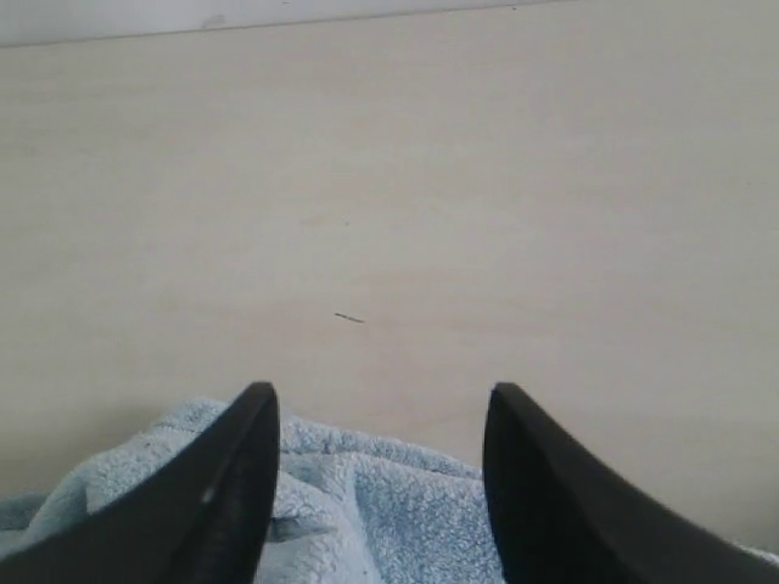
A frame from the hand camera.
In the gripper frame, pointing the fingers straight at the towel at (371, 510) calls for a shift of 0.6 cm left and 13.1 cm down.
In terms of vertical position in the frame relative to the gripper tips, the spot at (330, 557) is further down.
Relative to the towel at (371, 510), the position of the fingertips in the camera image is higher.
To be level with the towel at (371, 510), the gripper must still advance 12.2 cm.
